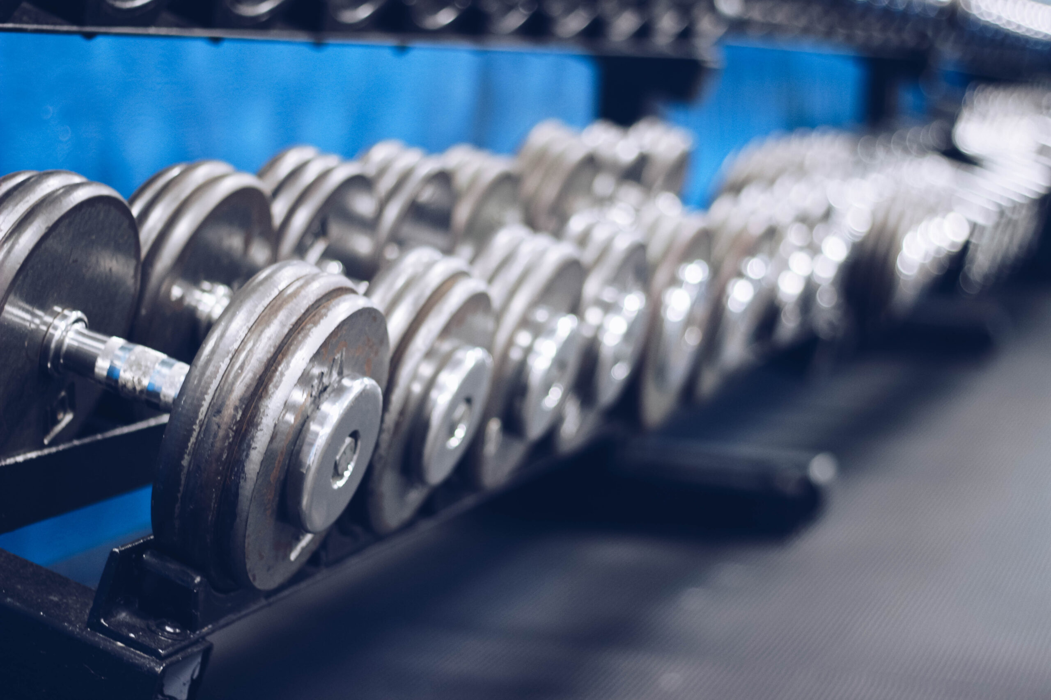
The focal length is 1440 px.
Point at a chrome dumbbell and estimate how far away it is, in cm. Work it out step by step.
Position in the image: (427, 381)
Edges: (400, 526), (450, 257)
Apparent size = √((450 - 400)² + (526 - 257)²) = 274 px
Real size ≈ 19.0 cm
Depth = focal length · real size / apparent size = 1440 · 19.0 / 274 = 99.9 cm
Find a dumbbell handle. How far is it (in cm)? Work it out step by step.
Position in the image: (111, 361)
Edges: (45, 334), (180, 388)
Apparent size = √((180 - 45)² + (388 - 334)²) = 145 px
Real size ≈ 9.0 cm
Depth = focal length · real size / apparent size = 1440 · 9.0 / 145 = 89.4 cm
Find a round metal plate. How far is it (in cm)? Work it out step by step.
Position in the image: (256, 419)
Edges: (200, 567), (316, 271)
Apparent size = √((316 - 200)² + (567 - 271)²) = 318 px
Real size ≈ 19.0 cm
Depth = focal length · real size / apparent size = 1440 · 19.0 / 318 = 86.0 cm
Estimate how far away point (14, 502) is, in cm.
92.4
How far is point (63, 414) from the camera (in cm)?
96.2
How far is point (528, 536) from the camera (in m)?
1.455
